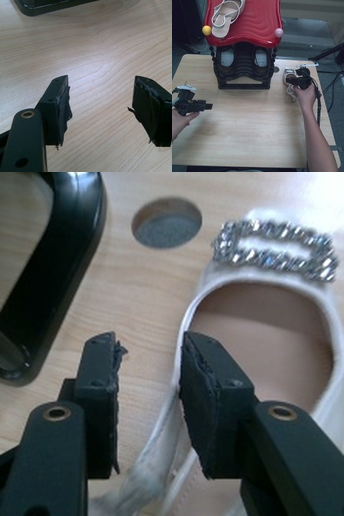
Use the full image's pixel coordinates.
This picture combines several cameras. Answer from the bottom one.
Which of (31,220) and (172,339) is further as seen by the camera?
(31,220)

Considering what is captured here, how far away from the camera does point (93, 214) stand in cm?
23.2

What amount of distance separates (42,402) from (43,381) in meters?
0.013

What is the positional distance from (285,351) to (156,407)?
7.4 cm

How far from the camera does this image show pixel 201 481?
0.541ft

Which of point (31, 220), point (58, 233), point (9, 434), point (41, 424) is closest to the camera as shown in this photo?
point (41, 424)

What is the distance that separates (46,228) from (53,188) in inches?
1.73

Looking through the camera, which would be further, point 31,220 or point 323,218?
point 31,220

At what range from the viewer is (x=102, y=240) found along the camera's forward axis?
0.237 metres

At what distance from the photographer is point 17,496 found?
0.048 meters

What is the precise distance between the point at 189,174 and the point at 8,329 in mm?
178

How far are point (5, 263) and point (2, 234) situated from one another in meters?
0.031

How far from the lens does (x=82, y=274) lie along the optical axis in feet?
0.722

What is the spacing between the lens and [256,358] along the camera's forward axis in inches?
7.32

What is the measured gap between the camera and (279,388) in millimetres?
182

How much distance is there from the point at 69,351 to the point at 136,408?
0.055 m

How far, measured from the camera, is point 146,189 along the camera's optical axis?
0.255 metres

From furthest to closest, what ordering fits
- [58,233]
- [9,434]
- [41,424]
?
[58,233]
[9,434]
[41,424]

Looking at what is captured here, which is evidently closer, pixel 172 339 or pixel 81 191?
pixel 172 339

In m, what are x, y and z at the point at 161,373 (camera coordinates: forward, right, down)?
(0.190, -0.007, 0.016)

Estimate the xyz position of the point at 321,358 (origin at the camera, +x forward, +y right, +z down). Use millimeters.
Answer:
(184, 75, 7)

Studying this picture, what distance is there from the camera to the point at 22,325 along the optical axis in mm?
195

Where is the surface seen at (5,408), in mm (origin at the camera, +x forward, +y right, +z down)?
(185, -98, 38)
